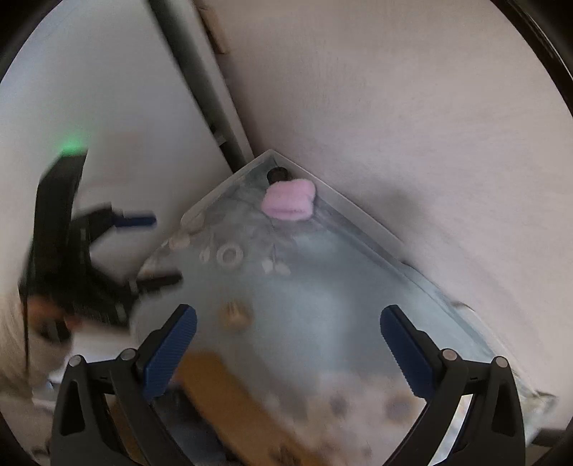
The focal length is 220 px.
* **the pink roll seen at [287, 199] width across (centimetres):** 6.9
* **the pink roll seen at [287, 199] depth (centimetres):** 29.0
